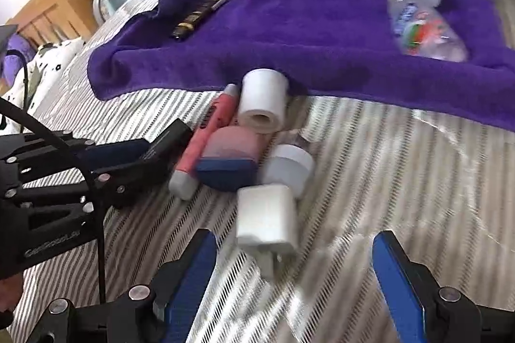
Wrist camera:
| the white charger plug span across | 2.8 centimeters. |
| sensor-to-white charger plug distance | 12.8 centimeters. |
